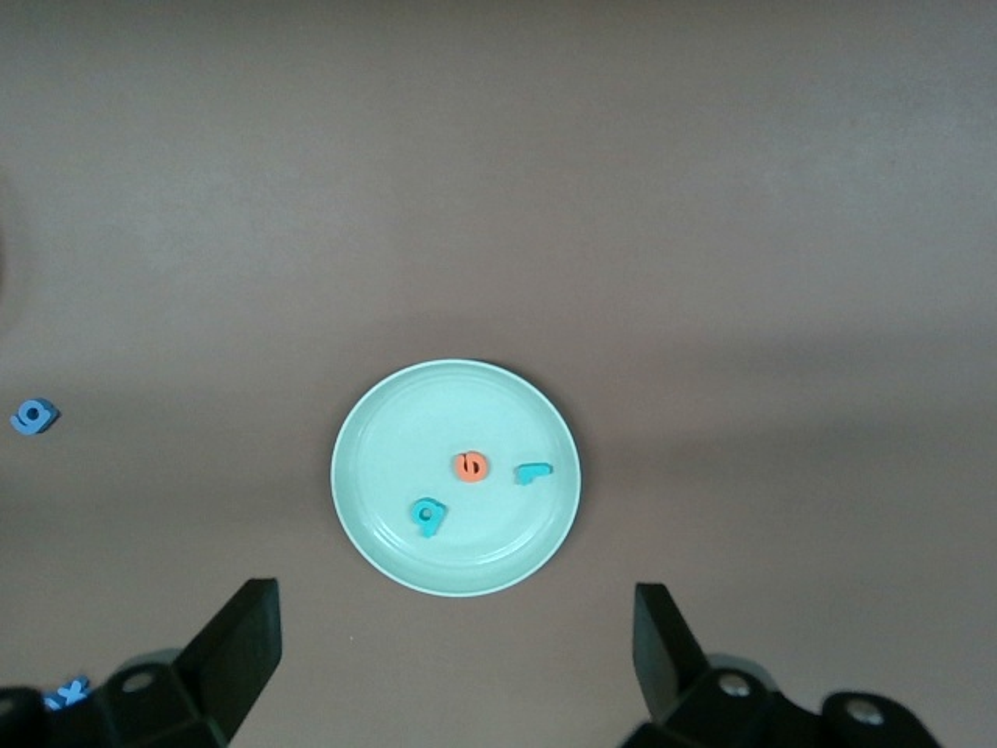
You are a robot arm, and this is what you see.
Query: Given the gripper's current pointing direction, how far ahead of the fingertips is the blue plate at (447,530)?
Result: About 13.1 inches.
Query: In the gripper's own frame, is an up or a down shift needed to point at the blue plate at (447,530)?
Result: Down.
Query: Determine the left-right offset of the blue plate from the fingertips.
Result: Left by 1.3 inches.
